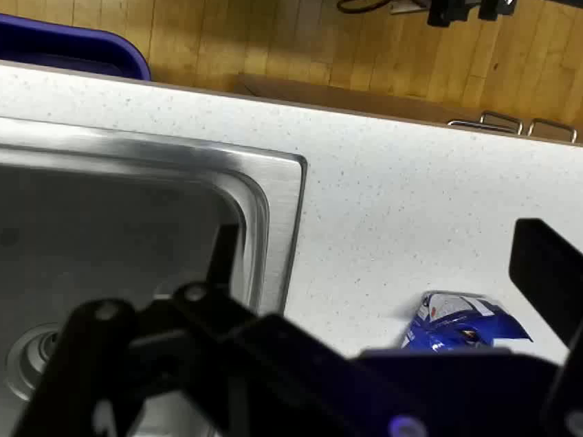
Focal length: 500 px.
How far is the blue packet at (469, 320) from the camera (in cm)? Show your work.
Real size ≈ 10.2 cm
Opposite edges: (412, 320), (516, 320)
Size in the image = 516 - 412 = 104 px
Depth = focal length × real size / size in the image = 500 × 10.2 / 104 = 49.0 cm
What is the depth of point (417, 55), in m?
1.42
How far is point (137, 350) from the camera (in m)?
0.10
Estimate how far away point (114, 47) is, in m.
0.74
